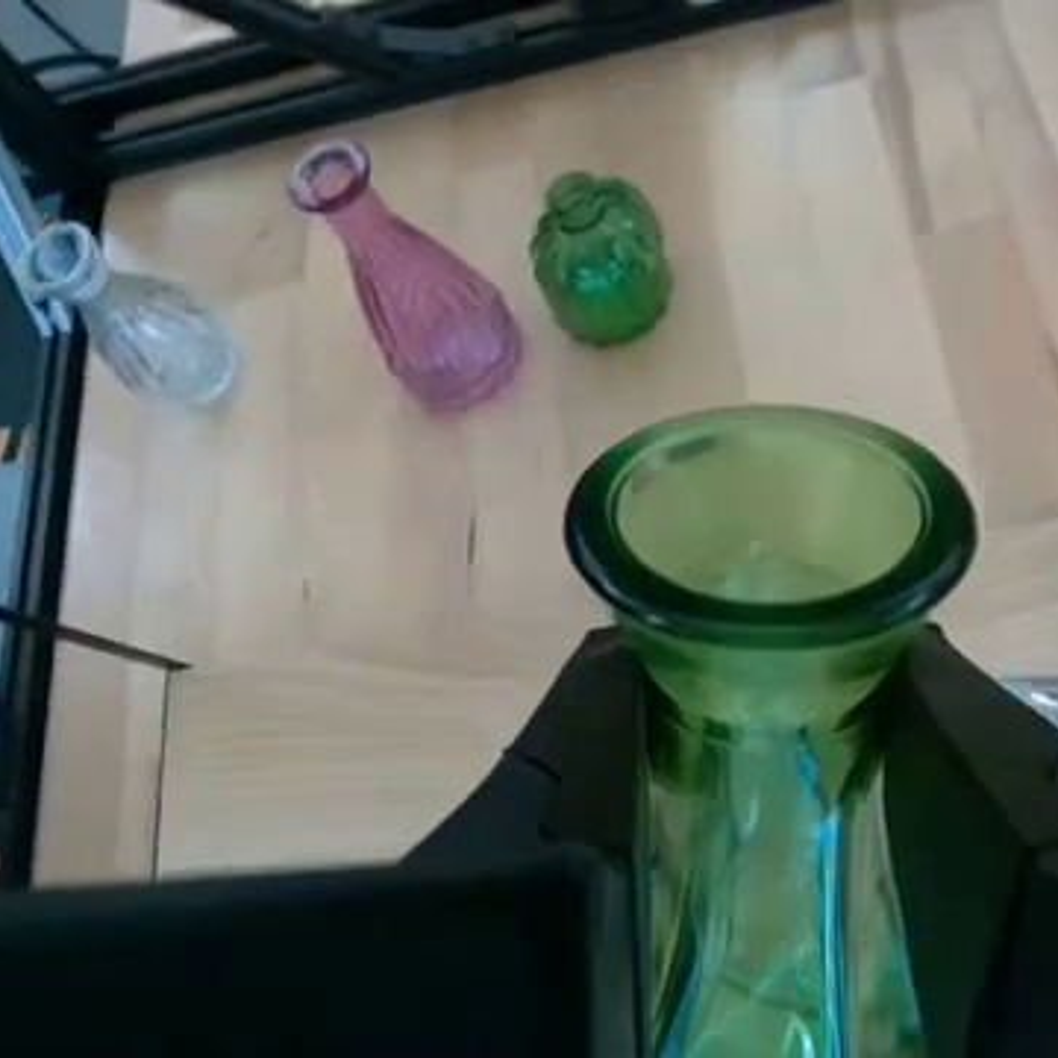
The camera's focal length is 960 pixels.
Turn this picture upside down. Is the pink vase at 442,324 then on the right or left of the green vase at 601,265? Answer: right
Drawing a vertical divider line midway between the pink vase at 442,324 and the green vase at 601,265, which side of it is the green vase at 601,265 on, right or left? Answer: right
